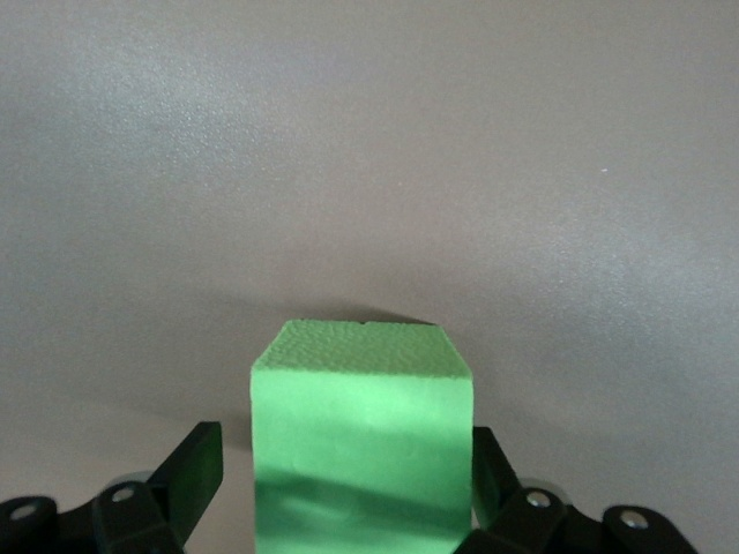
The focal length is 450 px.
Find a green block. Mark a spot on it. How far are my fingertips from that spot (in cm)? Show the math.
Where the fingertips would meet: pixel (345, 451), depth ≈ 16.4 cm
Green block: pixel (363, 404), depth ≈ 11.9 cm
Forward = object depth - fingertip depth = 11.9 - 16.4 = -4.5 cm
Right of the fingertips ≈ 0.8 cm
Down from the fingertips ≈ -3.0 cm
Total distance = sqrt(forward^2 + right^2 + down^2) = sqrt((-4.5)^2 + 0.8^2 + (-3.0)^2) = 5.5 cm
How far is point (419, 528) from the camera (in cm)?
12.3
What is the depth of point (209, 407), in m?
0.181
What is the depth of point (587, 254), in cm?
17.1
